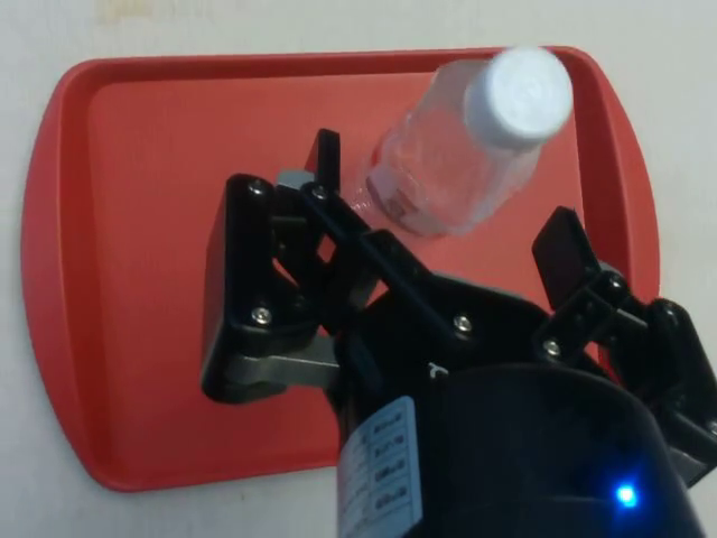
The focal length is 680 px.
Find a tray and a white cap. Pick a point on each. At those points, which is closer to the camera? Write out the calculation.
Tray: pixel (142, 139), depth ≈ 42.5 cm
White cap: pixel (519, 100), depth ≈ 21.4 cm
Depths: 21.4 < 42.5
Answer: white cap
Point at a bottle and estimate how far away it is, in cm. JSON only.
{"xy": [462, 151], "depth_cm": 24.2}
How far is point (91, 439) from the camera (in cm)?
39.5
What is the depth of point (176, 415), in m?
0.42
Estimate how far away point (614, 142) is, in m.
0.46
